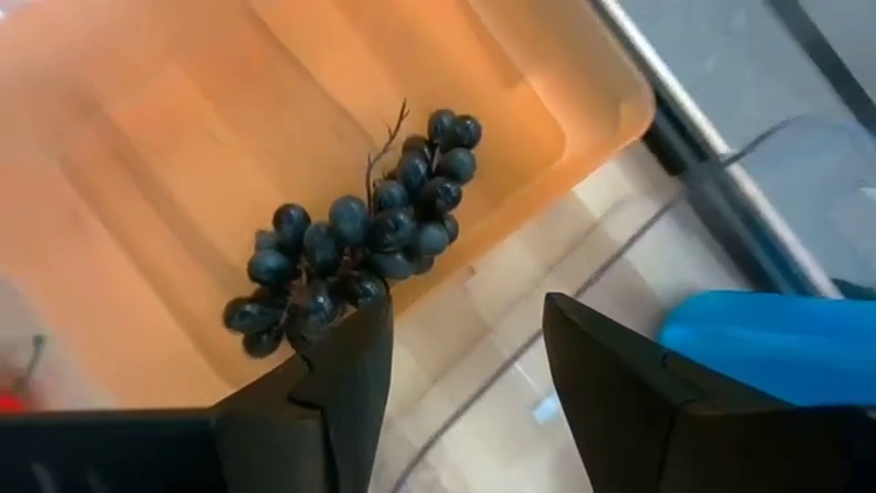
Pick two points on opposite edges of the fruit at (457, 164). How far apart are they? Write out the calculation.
Actual span: about 1.7 cm
Edges: (441, 158), (475, 171)
Span in the image = sqrt((475 - 441)^2 + (171 - 158)^2) = 36 px
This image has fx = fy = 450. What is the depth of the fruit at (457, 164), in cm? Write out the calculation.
Depth = focal length * actual span / span in the image = 450 * 1.7 / 36 = 21.2 cm
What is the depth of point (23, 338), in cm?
22.4
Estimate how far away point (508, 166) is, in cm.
25.4
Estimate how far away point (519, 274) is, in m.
0.253
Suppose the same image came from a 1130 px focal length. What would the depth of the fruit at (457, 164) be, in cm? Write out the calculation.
Depth = focal length * actual span / span in the image = 1130 * 1.7 / 36 = 53.4 cm
